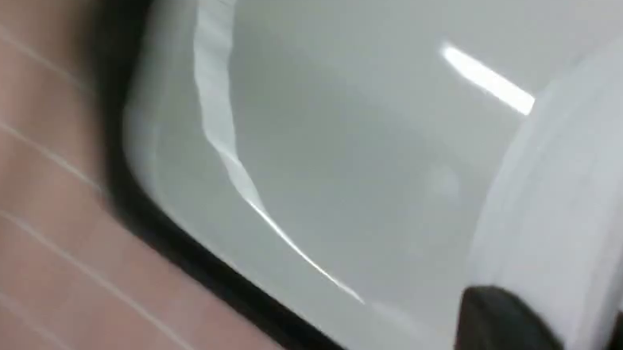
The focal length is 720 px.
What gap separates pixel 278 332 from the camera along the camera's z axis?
1.128ft

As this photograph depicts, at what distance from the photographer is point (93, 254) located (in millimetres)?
352

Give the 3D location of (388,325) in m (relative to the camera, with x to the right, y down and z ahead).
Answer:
(0.035, 0.069, 0.338)

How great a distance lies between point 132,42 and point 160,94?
28 millimetres

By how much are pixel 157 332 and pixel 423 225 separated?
0.14m

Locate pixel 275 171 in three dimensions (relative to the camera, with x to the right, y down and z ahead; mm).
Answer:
(-17, -1, 336)

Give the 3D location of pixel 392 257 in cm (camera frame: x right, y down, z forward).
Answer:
(3.7, 3.8, 33.7)

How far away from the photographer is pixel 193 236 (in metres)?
0.34

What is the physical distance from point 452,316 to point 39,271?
0.20 m

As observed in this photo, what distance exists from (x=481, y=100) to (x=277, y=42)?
0.313 ft

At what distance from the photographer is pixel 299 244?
33.9cm

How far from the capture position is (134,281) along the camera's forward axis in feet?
1.16

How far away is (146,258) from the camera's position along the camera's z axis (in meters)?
0.35

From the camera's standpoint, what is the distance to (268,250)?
340 mm

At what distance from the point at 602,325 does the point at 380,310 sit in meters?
0.25

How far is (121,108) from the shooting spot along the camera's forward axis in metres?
0.34

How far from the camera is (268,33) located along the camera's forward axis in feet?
1.08

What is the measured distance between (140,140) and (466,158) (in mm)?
152
